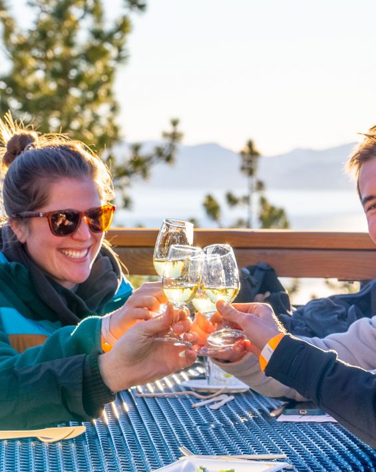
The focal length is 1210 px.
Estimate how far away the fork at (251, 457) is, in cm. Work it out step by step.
Edges: (180, 451), (286, 458)
Actual size: about 14.3 cm
Size in pixels = sqrt((286 - 180)^2 + (458 - 451)^2) = 106 px
Depth = focal length * actual size / size in pixels = 1210 * 14.3 / 106 = 163.2 cm
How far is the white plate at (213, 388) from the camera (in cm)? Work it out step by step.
Edges: (180, 384), (248, 387)
Actual size: about 11.0 cm
Size in pixels = sqrt((248 - 180)^2 + (387 - 384)^2) = 68 px
Depth = focal length * actual size / size in pixels = 1210 * 11.0 / 68 = 195.7 cm
